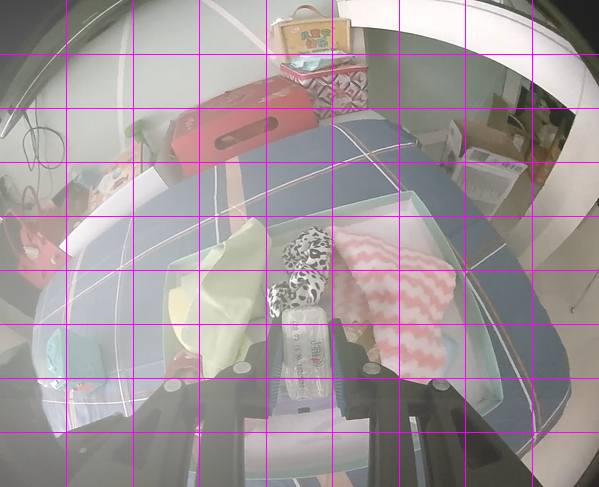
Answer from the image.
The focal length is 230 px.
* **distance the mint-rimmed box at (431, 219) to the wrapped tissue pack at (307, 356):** 183 mm
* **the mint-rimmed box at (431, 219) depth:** 203 mm
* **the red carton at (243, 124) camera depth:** 427 mm
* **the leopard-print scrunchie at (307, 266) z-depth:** 180 mm
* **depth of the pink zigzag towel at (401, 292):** 152 mm
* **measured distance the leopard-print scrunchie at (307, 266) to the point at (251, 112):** 427 mm
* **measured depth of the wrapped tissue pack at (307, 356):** 106 mm
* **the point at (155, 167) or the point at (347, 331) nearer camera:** The point at (347, 331)
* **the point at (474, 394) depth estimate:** 143 mm
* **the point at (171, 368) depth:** 170 mm
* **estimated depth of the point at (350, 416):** 65 mm
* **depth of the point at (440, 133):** 910 mm
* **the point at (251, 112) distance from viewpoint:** 417 mm
